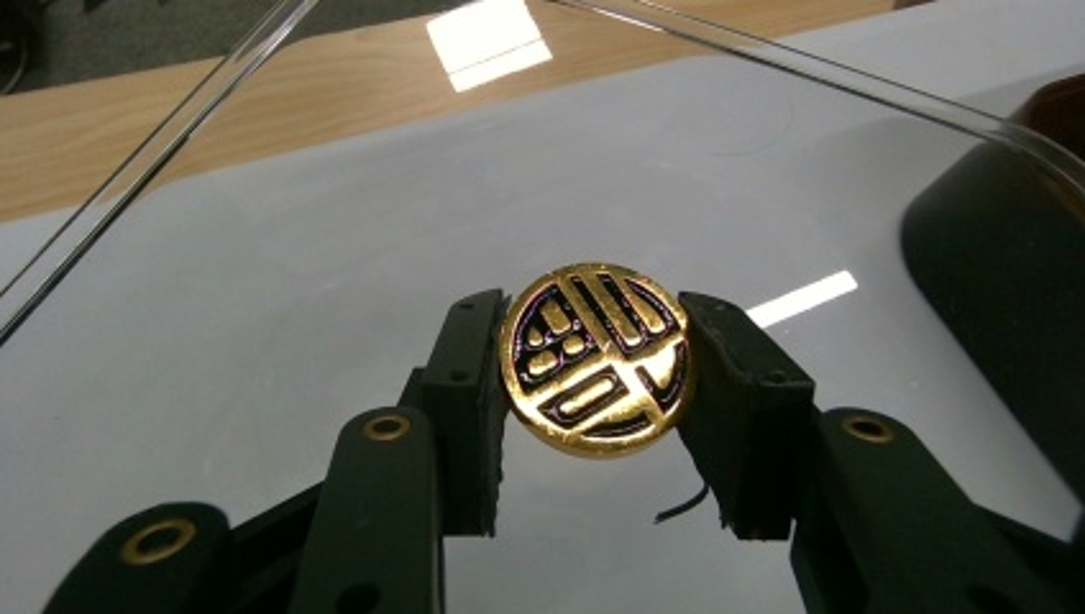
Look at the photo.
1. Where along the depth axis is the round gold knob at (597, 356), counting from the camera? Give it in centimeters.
9.0 cm
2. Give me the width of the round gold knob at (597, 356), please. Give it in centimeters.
3.0 cm
